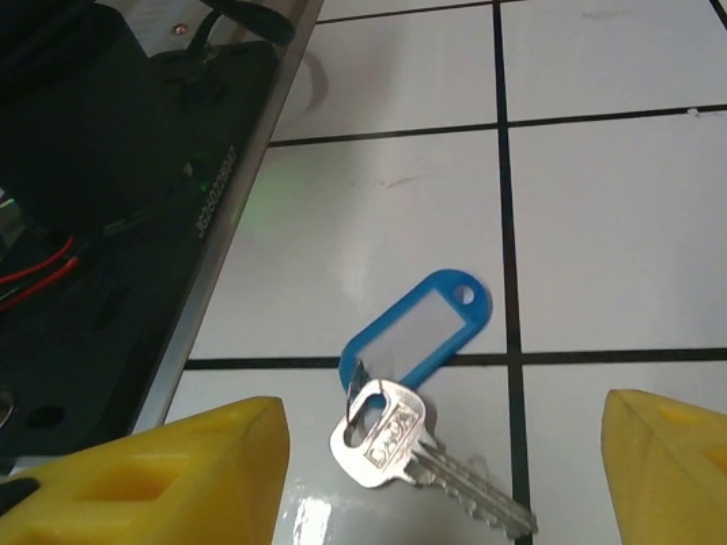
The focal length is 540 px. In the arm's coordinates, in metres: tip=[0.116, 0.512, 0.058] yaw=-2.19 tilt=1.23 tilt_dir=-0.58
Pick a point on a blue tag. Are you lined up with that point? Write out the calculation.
Blue tag: at (415, 330)
Where the gripper would land if it went straight down: (464, 503)
Error right in the picture ≈ -0.012 m
Error up in the picture ≈ 0.046 m
Picture right, in the arm's axes = (cos(yaw), sin(yaw)) = (cos(-2.19), sin(-2.19)) = (-0.580, -0.814)
Picture up, in the arm's axes = (-sin(yaw), cos(yaw)) = (0.814, -0.580)
Move = error right * picture right + error up * picture up = -0.012 * (-0.580, -0.814) + 0.046 * (0.814, -0.580) = (0.044, -0.017) m
New position = tip + move = (0.116, 0.512) + (0.044, -0.017) = (0.160, 0.495) m
Length of the move = sqrt(0.044^2 + (-0.017)^2) = 0.047 m
Lined up (within 0.02 m)? 0.047 >= 0.02, so no
